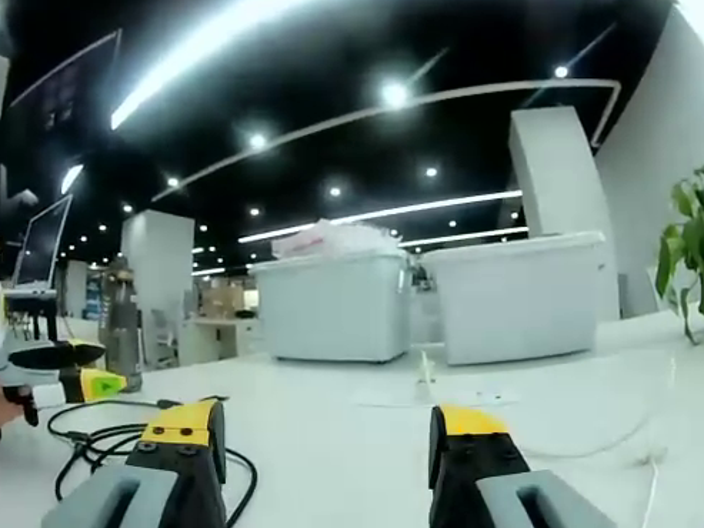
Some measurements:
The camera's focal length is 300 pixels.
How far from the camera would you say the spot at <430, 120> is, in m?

Roughly 3.189m.

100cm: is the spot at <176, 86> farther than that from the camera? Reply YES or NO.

YES

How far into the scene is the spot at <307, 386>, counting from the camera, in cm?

Approximately 52.7cm.

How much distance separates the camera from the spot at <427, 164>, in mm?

Approximately 4107mm.

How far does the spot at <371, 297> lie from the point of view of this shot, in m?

It's roughly 0.704m from the lens.

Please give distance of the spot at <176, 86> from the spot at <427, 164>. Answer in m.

3.403m

